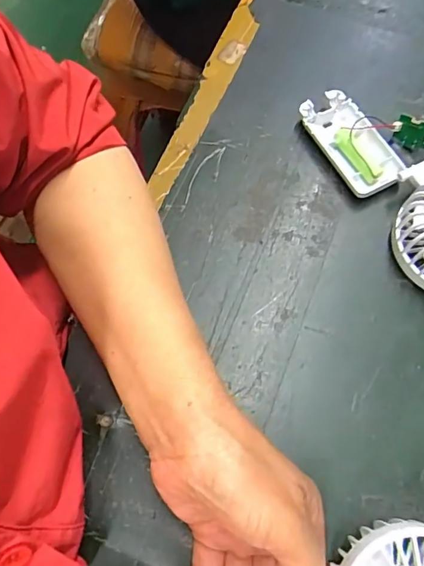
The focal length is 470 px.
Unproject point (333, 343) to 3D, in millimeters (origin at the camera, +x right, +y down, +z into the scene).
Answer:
(83, 41, 325)

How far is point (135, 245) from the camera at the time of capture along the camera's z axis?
26.0 cm

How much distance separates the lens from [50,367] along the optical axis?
0.210m

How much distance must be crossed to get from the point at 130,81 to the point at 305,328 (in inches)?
22.59

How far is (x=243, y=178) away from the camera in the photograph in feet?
1.229

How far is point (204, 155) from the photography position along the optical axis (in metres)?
0.383

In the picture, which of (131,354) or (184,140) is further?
(184,140)

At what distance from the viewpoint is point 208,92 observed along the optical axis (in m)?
0.401

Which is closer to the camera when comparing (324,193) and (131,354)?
(131,354)

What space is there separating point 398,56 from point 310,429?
32.4 cm

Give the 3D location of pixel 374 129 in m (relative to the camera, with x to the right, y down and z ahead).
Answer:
(0.125, -0.117, 0.360)

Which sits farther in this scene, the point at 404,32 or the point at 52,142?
the point at 404,32

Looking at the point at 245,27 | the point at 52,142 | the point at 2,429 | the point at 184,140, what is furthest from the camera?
the point at 245,27

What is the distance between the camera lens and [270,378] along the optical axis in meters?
0.319

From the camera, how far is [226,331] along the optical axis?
1.090 feet

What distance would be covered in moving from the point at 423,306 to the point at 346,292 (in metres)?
0.053

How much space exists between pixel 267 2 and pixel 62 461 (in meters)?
0.423

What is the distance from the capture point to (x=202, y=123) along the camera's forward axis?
1.279 ft

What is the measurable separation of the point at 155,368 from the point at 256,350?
0.330 feet

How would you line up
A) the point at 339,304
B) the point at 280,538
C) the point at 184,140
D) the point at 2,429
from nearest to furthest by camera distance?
1. the point at 2,429
2. the point at 280,538
3. the point at 339,304
4. the point at 184,140

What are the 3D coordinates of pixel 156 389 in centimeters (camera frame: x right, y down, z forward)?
(-2.8, 5.4, 24.2)

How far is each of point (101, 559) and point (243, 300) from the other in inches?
7.21

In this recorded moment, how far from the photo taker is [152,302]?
25.2 centimetres
